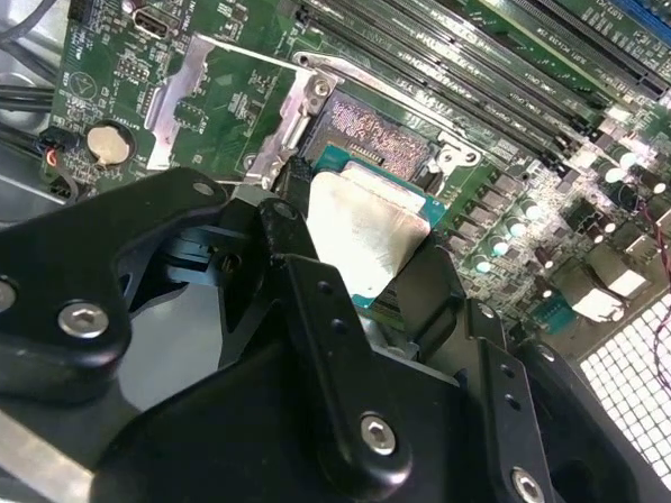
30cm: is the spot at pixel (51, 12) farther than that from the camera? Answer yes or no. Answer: No.
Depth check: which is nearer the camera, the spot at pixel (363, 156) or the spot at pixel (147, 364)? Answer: The spot at pixel (147, 364).
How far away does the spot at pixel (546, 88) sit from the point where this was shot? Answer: 20.1cm.
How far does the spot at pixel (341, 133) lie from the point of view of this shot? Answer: 21.2cm.
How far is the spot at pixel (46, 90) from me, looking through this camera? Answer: 21.6cm.
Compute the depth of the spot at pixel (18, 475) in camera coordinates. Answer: 5.4cm.
